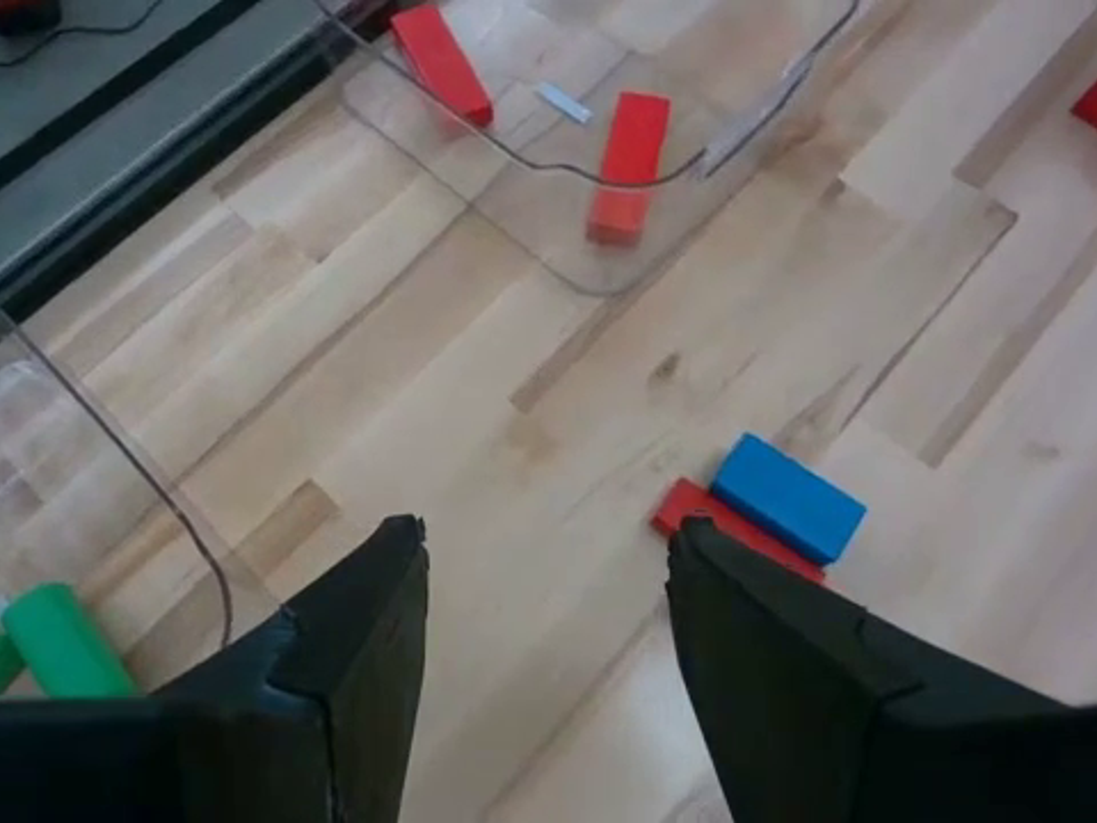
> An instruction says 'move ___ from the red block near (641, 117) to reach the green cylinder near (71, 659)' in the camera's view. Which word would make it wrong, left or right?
right
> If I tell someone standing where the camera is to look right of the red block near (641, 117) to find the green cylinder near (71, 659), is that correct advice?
no
